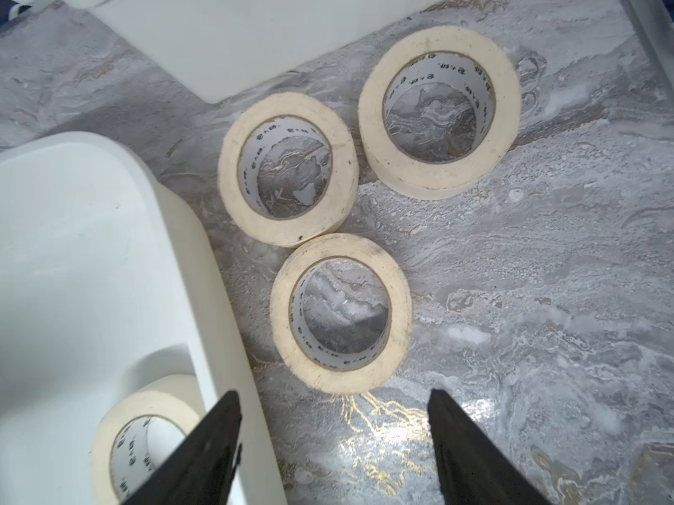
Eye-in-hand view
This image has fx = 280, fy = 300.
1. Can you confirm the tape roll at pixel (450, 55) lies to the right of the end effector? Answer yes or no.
yes
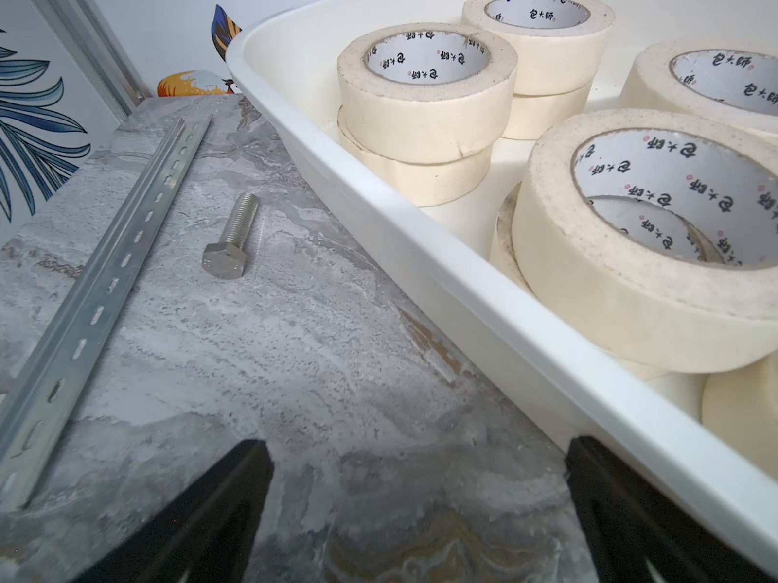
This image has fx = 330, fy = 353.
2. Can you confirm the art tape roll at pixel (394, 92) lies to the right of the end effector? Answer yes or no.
no
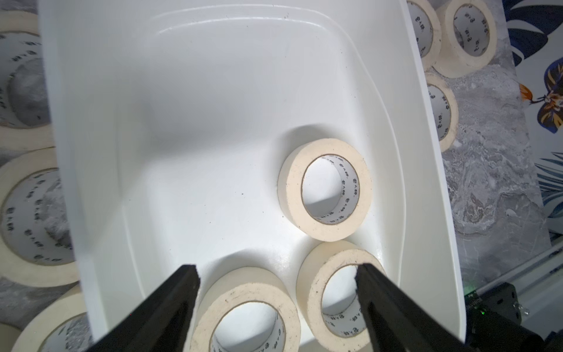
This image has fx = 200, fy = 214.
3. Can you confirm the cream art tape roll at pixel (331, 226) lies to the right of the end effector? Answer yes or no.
yes
